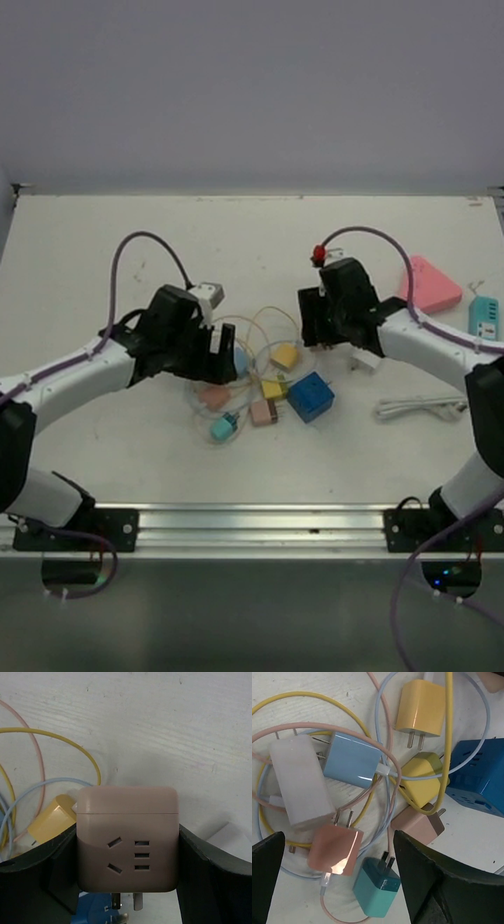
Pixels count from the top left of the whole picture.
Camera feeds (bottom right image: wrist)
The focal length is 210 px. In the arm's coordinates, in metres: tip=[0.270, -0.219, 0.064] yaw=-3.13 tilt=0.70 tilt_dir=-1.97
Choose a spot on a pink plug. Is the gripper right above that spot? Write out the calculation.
Pink plug: pixel (335, 850)
Spot straight below the gripper: (330, 821)
Gap right in the picture: about 0.004 m
Gap up in the picture: about -0.026 m
Picture right, in the arm's axes = (cos(yaw), sin(yaw)) = (cos(-3.13), sin(-3.13)) = (-1.000, -0.012)
Picture up, in the arm's axes = (-sin(yaw), cos(yaw)) = (0.012, -1.000)
Move = gap right * picture right + gap up * picture up = 0.004 * (-1.000, -0.012) + (-0.026) * (0.012, -1.000) = (-0.004, 0.026) m
New position = tip + move = (0.270, -0.219) + (-0.004, 0.026) = (0.266, -0.193) m
Distance to move = sqrt((-0.004)^2 + 0.026^2) = 0.026 m
Lined up (within 0.02 m)? 0.026 >= 0.02, so no
